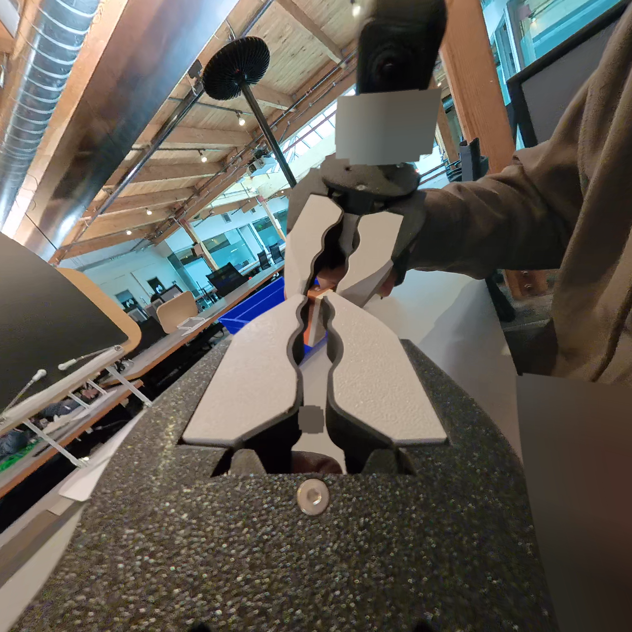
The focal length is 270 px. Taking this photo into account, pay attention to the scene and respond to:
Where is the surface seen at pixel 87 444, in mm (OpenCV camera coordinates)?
(-1281, 723, 1488)

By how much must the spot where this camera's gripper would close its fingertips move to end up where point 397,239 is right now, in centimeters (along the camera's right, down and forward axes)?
(5.1, -3.8, 2.0)

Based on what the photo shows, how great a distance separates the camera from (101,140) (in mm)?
2506

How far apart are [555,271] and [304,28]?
424.8cm

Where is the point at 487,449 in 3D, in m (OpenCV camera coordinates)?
(0.039, 0.031, 0.061)

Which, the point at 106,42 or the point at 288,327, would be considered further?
the point at 106,42

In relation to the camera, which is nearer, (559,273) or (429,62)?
(429,62)

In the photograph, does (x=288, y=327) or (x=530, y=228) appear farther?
(x=530, y=228)

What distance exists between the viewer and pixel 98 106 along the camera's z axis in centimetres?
232.5

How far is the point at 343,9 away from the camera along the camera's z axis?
154.11 inches

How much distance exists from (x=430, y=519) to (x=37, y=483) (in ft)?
7.106

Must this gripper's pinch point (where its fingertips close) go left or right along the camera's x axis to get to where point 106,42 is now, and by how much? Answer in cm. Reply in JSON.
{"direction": "left", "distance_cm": 157.2}

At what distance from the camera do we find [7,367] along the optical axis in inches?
17.78

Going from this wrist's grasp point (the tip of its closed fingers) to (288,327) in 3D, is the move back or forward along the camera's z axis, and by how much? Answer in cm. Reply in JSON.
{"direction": "back", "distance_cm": 4.3}

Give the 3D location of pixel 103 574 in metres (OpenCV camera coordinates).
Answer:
(-0.033, 0.040, 0.041)

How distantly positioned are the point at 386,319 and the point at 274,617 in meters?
0.423

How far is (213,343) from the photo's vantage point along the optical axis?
158.32 inches

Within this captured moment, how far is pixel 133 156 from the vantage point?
14.276 ft

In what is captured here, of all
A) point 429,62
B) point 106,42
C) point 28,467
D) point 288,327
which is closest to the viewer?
point 288,327

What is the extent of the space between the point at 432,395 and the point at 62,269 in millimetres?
779

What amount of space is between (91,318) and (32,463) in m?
1.216

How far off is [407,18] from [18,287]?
0.740m

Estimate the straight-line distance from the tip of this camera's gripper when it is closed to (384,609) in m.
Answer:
0.119

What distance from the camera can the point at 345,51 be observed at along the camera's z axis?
477.7 centimetres

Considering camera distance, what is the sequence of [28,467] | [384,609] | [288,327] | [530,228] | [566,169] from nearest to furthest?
[384,609], [288,327], [566,169], [530,228], [28,467]

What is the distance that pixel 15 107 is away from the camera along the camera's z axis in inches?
75.38

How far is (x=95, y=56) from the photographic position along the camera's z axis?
2066 millimetres
